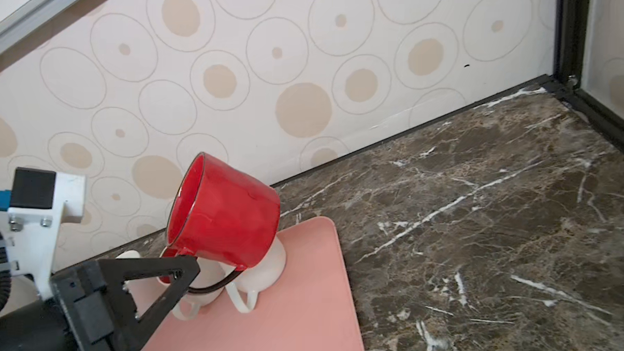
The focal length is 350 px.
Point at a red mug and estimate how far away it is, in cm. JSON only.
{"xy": [224, 215], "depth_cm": 29.6}
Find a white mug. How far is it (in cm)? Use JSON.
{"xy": [262, 278], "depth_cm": 50.9}
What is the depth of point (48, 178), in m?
0.253
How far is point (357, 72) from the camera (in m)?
0.598
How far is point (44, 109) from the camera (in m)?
0.632
